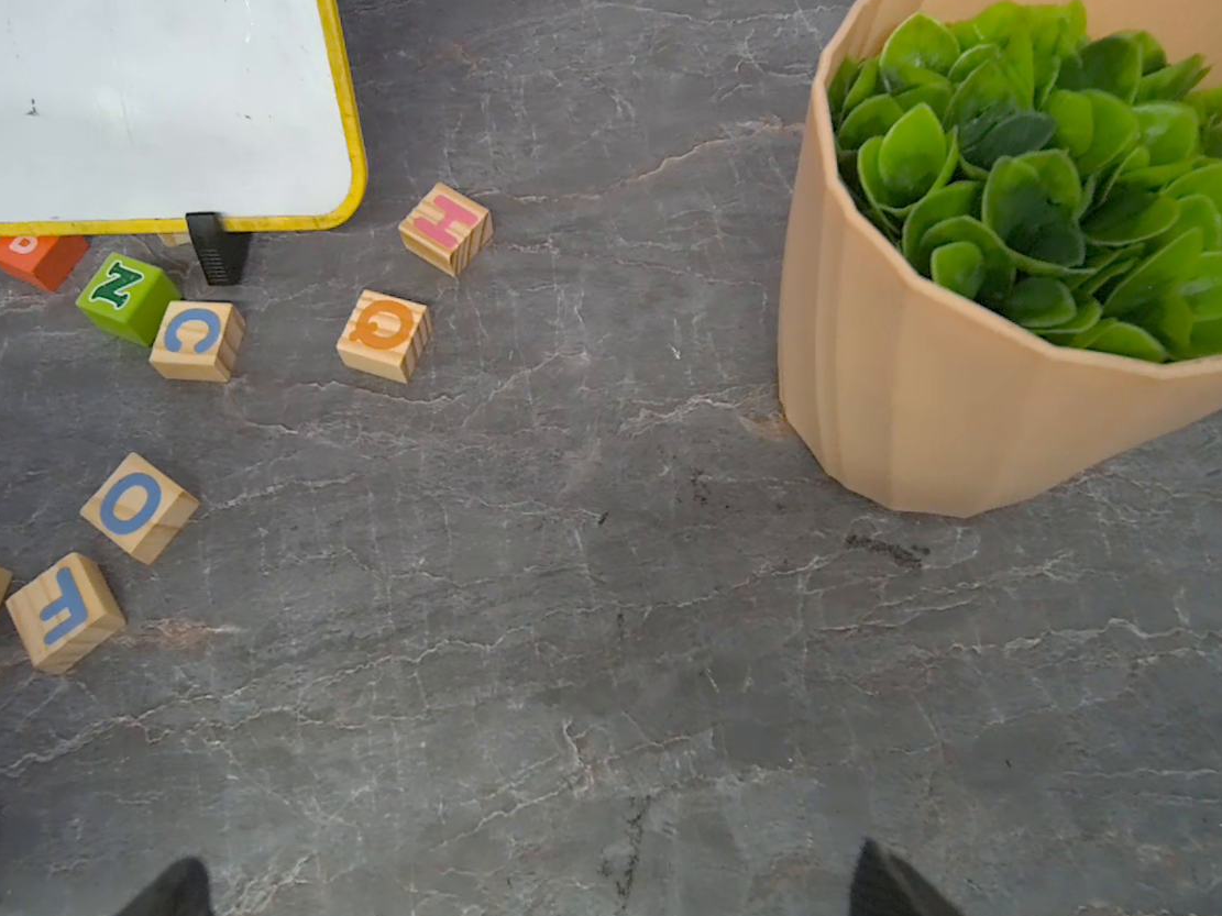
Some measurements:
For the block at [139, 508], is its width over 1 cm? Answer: yes
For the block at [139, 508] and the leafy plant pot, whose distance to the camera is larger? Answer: the block
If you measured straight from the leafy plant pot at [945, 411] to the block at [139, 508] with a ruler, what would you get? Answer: 27.8 cm
